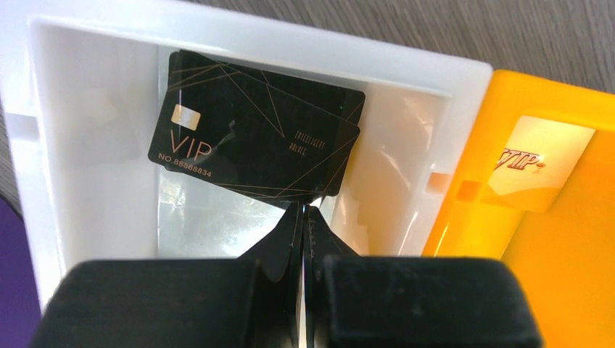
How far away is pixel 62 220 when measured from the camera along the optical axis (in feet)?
0.28

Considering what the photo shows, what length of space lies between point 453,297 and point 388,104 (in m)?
0.10

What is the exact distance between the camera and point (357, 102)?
5.46 inches

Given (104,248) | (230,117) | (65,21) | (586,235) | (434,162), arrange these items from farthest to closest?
1. (586,235)
2. (230,117)
3. (104,248)
4. (434,162)
5. (65,21)

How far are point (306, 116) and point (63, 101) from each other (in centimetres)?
8.6

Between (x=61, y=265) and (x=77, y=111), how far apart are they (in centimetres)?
4.5

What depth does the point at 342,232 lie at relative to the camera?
17.0cm

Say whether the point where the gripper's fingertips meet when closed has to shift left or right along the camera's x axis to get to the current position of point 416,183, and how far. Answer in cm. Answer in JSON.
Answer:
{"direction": "right", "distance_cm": 3.6}

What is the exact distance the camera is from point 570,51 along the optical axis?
16.0 cm

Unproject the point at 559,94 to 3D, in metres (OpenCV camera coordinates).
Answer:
(0.069, -0.022, 0.085)

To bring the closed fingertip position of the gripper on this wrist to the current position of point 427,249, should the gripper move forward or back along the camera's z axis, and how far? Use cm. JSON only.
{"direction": "back", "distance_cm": 4.7}

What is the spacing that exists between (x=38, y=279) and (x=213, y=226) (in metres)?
0.09

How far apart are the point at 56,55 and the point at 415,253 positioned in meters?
0.11

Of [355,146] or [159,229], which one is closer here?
[355,146]

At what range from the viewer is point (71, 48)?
0.250 feet

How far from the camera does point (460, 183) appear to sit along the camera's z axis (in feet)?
0.31

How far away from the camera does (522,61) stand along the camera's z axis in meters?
0.16

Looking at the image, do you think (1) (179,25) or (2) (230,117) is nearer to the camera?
(1) (179,25)

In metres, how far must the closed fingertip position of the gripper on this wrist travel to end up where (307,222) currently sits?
0.03

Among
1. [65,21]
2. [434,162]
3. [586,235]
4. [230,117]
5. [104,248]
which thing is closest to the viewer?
[65,21]

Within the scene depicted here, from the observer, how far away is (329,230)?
0.11m

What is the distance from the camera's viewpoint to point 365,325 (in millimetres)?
30

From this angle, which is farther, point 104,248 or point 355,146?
point 355,146

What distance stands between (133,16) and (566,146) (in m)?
0.20

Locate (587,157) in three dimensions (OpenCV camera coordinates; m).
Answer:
(0.145, -0.009, 0.161)

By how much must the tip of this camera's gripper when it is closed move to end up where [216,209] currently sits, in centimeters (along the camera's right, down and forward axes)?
(-4.8, 0.1, 2.6)

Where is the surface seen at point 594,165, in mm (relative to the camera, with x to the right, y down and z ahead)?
(145, -5, 157)
